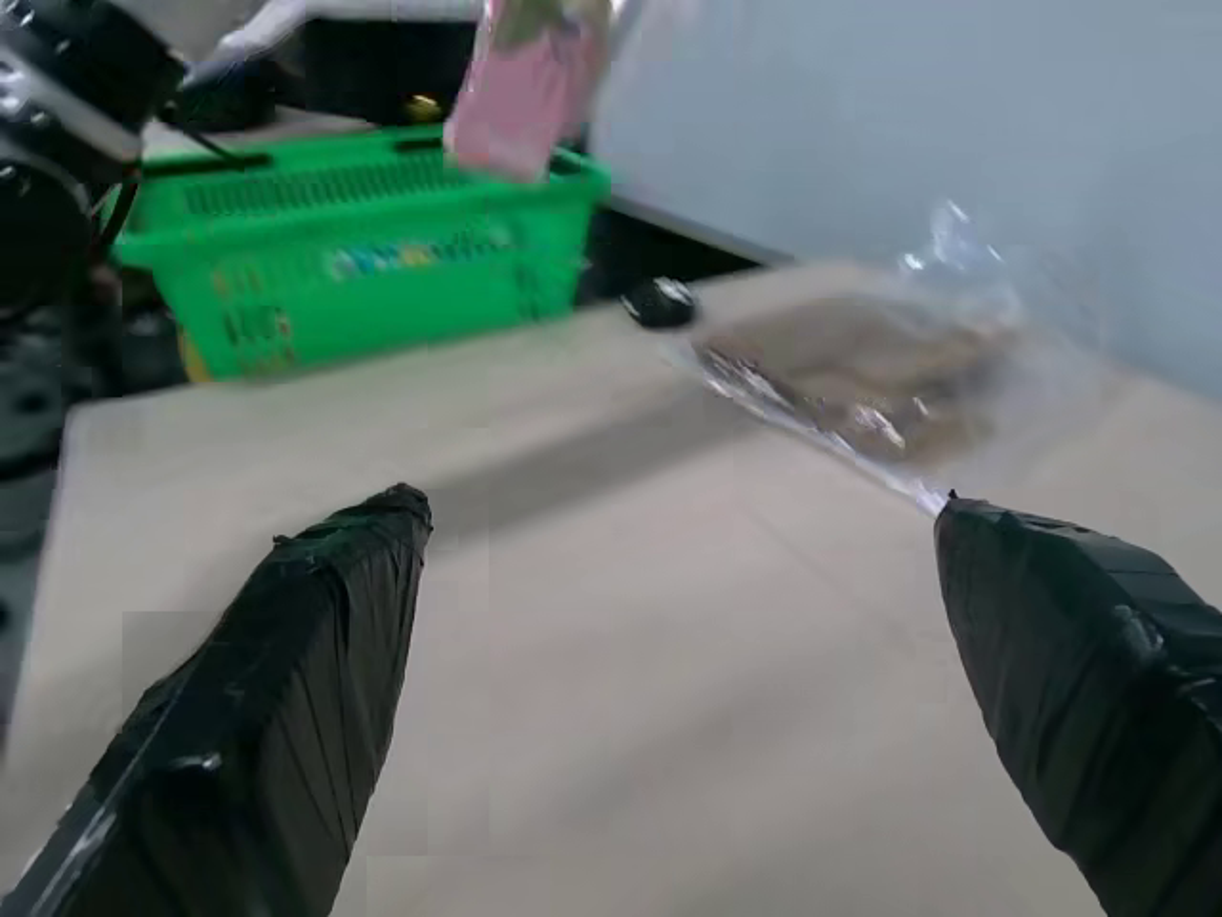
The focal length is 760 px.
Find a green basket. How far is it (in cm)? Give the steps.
Position in the image: (294, 281)
Opposite edges: (153, 274), (588, 216)
Apparent size = √((588 − 153)² + (274 − 216)²) = 439 px
True size ≈ 35.8 cm
Depth = focal length × true size / apparent size = 760 × 35.8 / 439 = 62.0 cm
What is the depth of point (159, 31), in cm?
29.9
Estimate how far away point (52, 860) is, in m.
0.054
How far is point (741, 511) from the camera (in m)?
0.444
